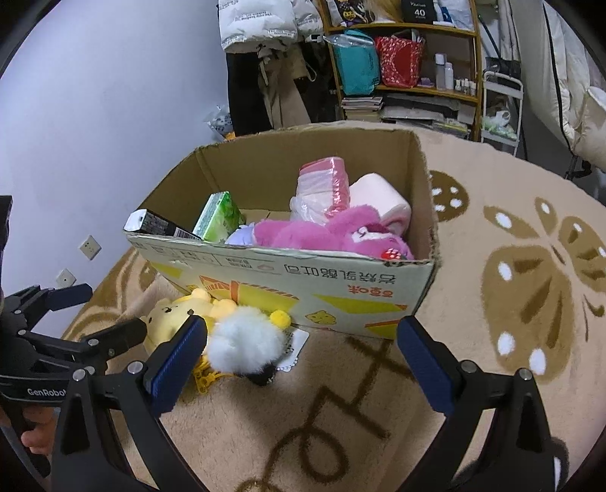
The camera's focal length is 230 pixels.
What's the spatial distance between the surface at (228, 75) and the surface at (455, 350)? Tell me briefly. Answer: Roughly 123.5 centimeters.
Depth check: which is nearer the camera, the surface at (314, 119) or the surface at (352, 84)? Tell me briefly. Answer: The surface at (352, 84), I think.
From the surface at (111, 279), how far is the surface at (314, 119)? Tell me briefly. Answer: approx 111.8 centimeters
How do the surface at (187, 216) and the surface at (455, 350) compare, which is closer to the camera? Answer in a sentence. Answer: The surface at (455, 350) is the nearer one.
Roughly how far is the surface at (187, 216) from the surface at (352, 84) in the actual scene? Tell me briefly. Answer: 99.5 centimeters or so.
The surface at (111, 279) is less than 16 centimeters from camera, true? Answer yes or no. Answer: No.
